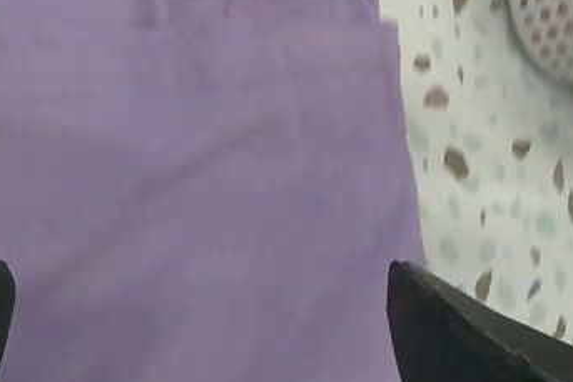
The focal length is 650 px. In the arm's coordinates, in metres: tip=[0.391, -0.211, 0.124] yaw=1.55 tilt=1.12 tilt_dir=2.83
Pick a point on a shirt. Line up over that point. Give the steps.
Shirt: at (156, 99)
Spot straight below the gripper: (58, 285)
Error right in the picture ≈ 0.035 m
Error up in the picture ≈ 0.076 m
Picture right, in the arm's axes = (cos(yaw), sin(yaw)) = (cos(1.55), sin(1.55)) = (0.021, 1.000)
Picture up, in the arm's axes = (-sin(yaw), cos(yaw)) = (-1.000, 0.021)
Move = error right · picture right + error up · picture up = 0.035 · (0.021, 1.000) + 0.076 · (-1.000, 0.021) = (-0.075, 0.037) m
New position = tip + move = (0.391, -0.211) + (-0.075, 0.037) = (0.316, -0.174) m
Length of the move = √((-0.075)² + 0.037²) = 0.084 m
Lined up before moving (within 0.02 m)? 0.084 ≥ 0.02, so no
